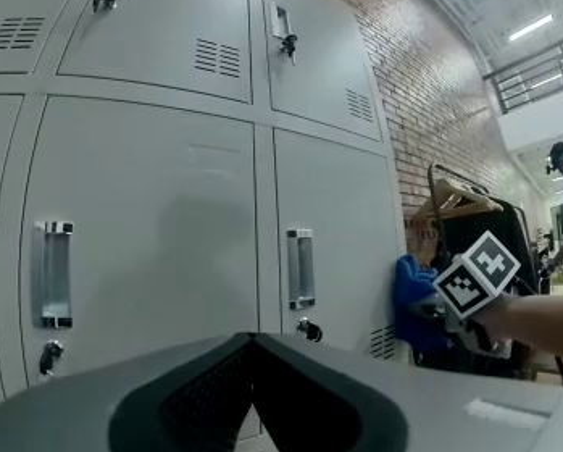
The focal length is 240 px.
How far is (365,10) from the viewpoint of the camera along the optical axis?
1.640 meters

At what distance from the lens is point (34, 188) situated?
17.7cm

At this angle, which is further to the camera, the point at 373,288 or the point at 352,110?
the point at 352,110

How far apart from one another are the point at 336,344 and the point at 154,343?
0.833ft

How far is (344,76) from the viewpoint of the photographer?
44.9 centimetres

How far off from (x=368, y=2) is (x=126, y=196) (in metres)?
2.705

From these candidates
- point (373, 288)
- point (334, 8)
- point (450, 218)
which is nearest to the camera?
point (373, 288)

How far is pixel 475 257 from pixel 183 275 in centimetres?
34.4

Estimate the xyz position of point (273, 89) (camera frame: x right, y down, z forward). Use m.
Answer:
(-0.009, -0.213, 0.349)

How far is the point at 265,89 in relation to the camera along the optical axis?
341 millimetres

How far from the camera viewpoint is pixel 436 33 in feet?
8.310

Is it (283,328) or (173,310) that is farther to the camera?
(283,328)

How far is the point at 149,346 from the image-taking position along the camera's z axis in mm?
221

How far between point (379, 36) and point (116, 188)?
2.303 meters

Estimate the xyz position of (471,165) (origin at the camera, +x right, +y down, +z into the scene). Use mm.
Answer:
(1988, -607, 2190)

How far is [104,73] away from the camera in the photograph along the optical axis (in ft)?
0.730

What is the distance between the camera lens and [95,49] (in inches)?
8.55

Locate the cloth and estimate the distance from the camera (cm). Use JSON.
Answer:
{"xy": [412, 291], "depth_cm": 38.3}
